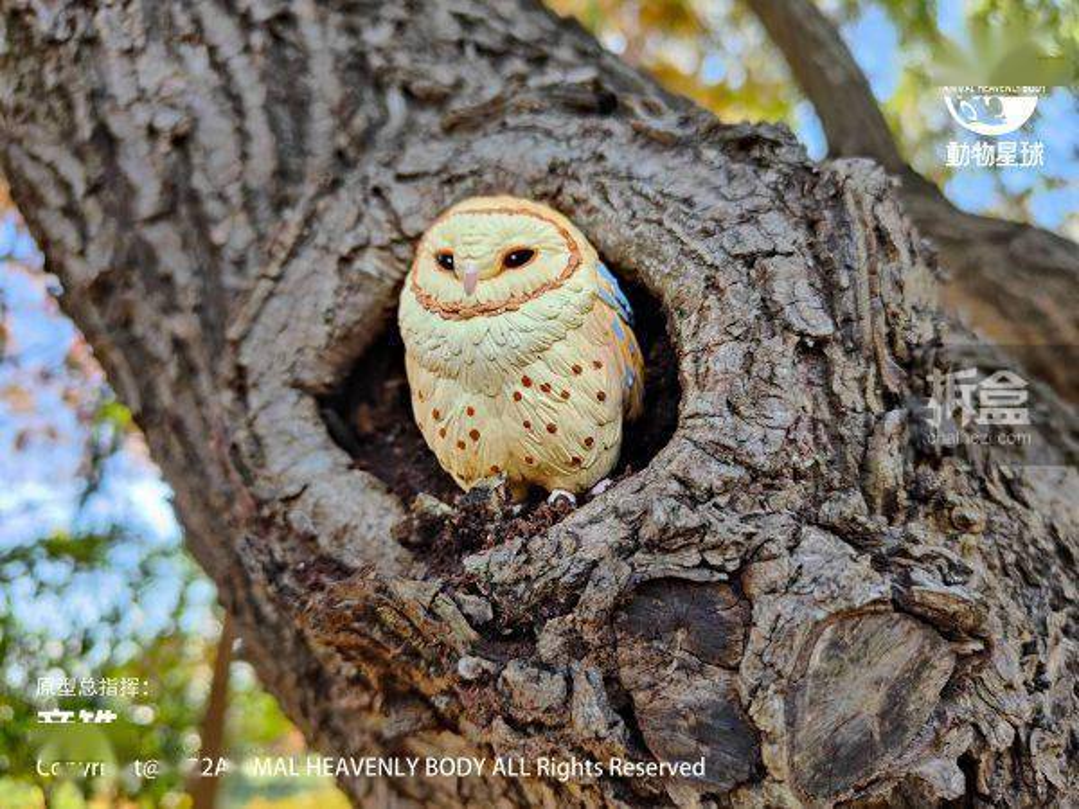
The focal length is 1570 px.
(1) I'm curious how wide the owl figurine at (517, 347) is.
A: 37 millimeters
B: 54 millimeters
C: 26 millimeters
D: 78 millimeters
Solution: B: 54 millimeters
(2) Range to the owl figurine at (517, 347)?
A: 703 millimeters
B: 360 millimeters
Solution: B: 360 millimeters
